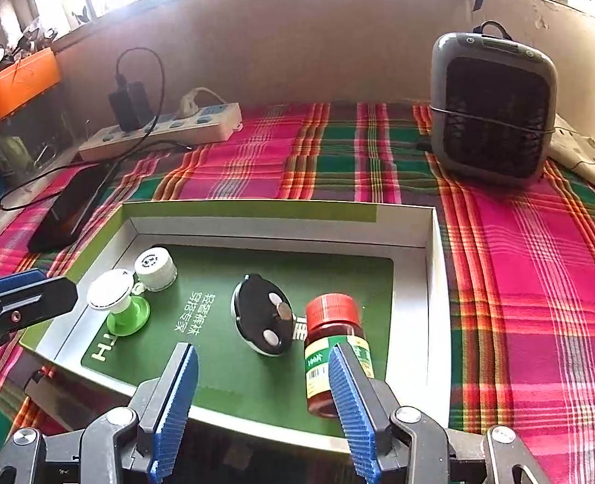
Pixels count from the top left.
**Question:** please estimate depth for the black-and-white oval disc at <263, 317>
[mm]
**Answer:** It's about 169 mm away.

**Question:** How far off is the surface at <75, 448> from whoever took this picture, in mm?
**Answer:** Around 59 mm.

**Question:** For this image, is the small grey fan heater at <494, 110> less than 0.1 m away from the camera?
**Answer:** no

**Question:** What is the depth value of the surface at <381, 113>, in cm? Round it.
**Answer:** Estimated at 41 cm.

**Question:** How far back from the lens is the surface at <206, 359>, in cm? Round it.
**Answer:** Roughly 18 cm from the viewpoint.

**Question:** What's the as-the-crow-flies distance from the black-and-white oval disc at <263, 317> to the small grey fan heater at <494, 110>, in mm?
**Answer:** About 249 mm apart.

